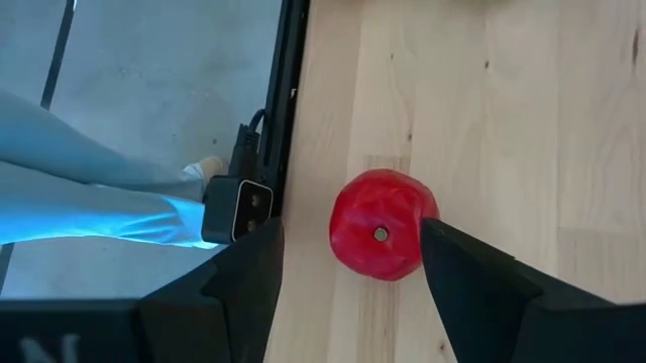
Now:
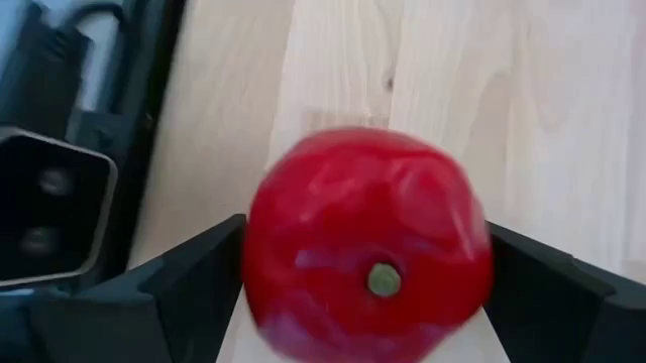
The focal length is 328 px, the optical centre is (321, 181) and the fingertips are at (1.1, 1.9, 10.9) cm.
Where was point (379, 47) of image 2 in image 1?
[402, 118]
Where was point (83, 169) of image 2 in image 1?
[261, 194]
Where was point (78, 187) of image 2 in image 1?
[261, 202]
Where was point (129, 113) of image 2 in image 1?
[274, 166]
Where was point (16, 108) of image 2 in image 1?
[241, 171]
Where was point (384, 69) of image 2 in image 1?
[405, 129]
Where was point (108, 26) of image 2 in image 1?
[261, 123]
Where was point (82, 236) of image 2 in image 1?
[262, 224]
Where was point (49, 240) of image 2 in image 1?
[253, 226]
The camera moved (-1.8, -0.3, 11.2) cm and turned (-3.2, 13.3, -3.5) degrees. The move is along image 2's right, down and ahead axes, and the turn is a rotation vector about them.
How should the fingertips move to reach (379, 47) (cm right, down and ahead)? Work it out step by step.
In image 1: (402, 118)
Lens distortion: small
Corrected for the turn = (402, 118) rotated by (3.2, -13.3, 3.5) degrees = (329, 104)
Parallax in y = 104 − 47 = 57 px
Pixels from centre = 104 − 181 = -77 px
Depth = (focal length × move down − pixels from centre × move ahead) / parallax = (328 × (-0.3) − (-77) × 11.2) / 57 = (-98.4 − (-862.4)) / 57 = 764 / 57 = 13.4 cm
Right of the camera = (x − centre x) × depth / focal length = (379 − 321) × 13.4 / 328 = 2.4 cm
Down from the camera = (y − centre y) × depth / focal length = (47 − 181) × 13.4 / 328 = -5.5 cm
Offset = (right, down, depth) − fingertips = (2.4, -5.5, 13.4) − (1.1, 1.9, 10.9) = (1.3, -7.4, 2.5) cm
Between the fingers? no
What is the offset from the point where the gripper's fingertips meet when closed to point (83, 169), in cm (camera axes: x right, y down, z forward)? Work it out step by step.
In image 1: (261, 194)
Lens distortion: small
Corrected for the turn = (261, 194) rotated by (3.2, -13.3, 3.5) degrees = (177, 169)
Parallax in x = 177 − 83 = 94 px
Pixels from centre = 177 − 321 = -144 px
Depth = (focal length × move right − pixels from centre × move ahead) / parallax = (328 × (-1.8) − (-144) × 11.2) / 94 = (-590.4 − (-1612.8)) / 94 = 1022.4 / 94 = 10.9 cm
Right of the camera ≈ -8.1 cm
Down from the camera ≈ -0.4 cm
Offset = (right, down, depth) − fingertips = (-8.1, -0.4, 10.9) − (1.1, 1.9, 10.9) = (-9.2, -2.3, 0.0) cm
Between the fingers? no
